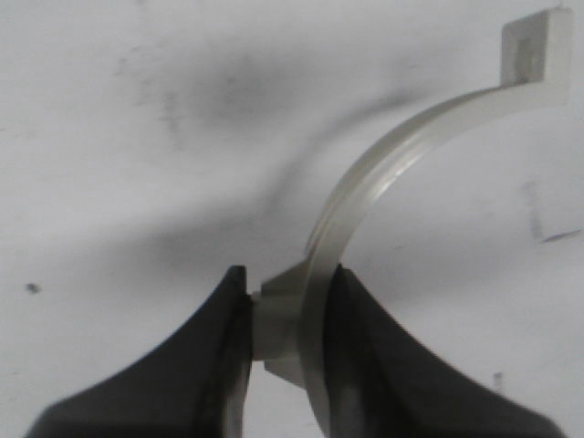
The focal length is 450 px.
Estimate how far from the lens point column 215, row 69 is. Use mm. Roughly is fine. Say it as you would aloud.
one hundred seventy-three millimetres
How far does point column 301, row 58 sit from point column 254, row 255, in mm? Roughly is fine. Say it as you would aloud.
eighty-one millimetres
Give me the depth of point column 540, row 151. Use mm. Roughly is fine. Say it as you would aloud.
one hundred eighty-seven millimetres
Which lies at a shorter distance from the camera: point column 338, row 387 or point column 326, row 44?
point column 338, row 387
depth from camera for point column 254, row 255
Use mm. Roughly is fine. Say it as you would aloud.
one hundred eighty-five millimetres
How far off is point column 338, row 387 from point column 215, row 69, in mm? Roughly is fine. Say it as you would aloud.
one hundred twenty-three millimetres
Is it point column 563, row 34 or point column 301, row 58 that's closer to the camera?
point column 563, row 34
